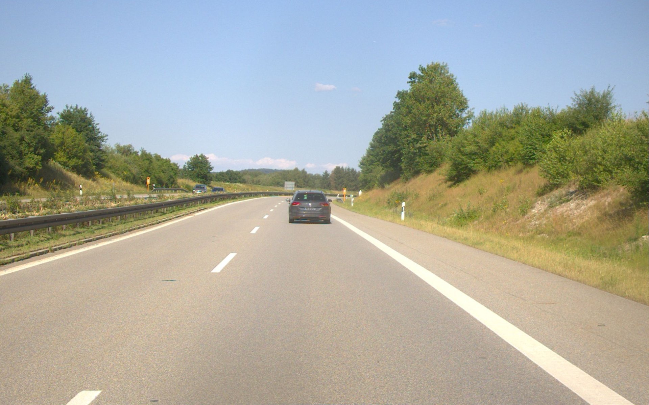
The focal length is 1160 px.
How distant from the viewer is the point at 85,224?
3448cm

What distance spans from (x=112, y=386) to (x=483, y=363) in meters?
3.23

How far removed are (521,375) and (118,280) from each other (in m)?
10.3

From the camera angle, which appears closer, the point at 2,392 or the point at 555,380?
the point at 2,392

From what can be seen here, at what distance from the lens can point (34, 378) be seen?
30.2ft

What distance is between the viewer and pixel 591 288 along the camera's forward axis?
17.3 meters

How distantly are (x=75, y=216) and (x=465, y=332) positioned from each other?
19.9m

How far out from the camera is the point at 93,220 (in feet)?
116

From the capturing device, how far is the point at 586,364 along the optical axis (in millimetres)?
9925

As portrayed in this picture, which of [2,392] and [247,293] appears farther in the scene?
[247,293]

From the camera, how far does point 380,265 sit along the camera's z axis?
22228 mm

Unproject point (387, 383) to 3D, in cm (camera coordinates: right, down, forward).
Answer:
(51, 143, 899)

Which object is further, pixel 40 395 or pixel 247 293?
pixel 247 293

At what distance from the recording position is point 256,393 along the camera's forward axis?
28.1 ft

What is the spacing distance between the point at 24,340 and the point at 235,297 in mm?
4750

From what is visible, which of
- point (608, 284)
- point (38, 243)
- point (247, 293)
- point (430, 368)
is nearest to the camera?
point (430, 368)

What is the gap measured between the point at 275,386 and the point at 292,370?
80cm

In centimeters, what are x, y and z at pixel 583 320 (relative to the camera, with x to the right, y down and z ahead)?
(298, 139, 1321)

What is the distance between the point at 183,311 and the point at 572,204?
3224 centimetres

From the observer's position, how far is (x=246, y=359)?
10164mm

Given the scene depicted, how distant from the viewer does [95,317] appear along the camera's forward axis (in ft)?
43.8

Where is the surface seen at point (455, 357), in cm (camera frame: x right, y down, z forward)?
(119, 141, 1032)

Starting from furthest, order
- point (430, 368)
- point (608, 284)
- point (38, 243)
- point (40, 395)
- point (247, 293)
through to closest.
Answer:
point (38, 243)
point (608, 284)
point (247, 293)
point (430, 368)
point (40, 395)
